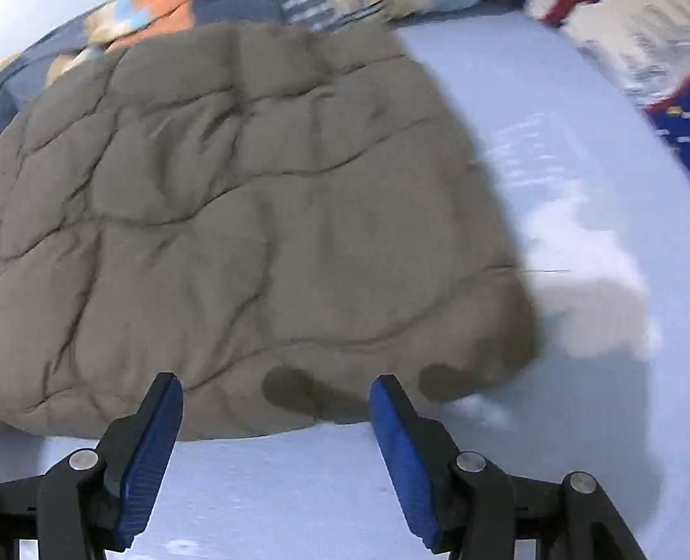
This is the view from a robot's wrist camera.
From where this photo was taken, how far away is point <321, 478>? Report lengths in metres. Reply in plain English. From the viewpoint of this photo, point <321, 478> is 0.197 m away.
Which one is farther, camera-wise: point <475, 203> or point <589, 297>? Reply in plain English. As for point <475, 203> and point <589, 297>, the farther away is point <589, 297>.
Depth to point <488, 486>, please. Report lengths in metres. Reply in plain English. Point <488, 486> is at a depth of 0.069 m.
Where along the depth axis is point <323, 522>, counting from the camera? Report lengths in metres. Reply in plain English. The scene depth at point <323, 522> is 0.183 m.
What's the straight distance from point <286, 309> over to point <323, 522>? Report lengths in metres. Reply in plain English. As the crow flies, point <286, 309> to point <323, 522> is 0.118 m.
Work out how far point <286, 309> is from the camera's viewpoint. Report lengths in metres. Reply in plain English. Point <286, 309> has a depth from the camera of 0.161 m.
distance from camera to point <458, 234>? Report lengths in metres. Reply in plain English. Point <458, 234> has a depth from the camera of 0.165 m.
